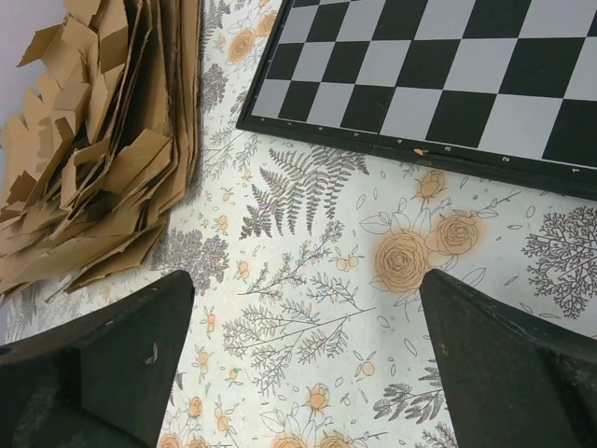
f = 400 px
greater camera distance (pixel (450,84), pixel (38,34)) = pixel (38,34)
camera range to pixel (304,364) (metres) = 0.307
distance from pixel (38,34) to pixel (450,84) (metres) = 0.613
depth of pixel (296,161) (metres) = 0.359
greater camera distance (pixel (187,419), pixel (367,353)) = pixel (187,419)
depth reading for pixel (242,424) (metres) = 0.331
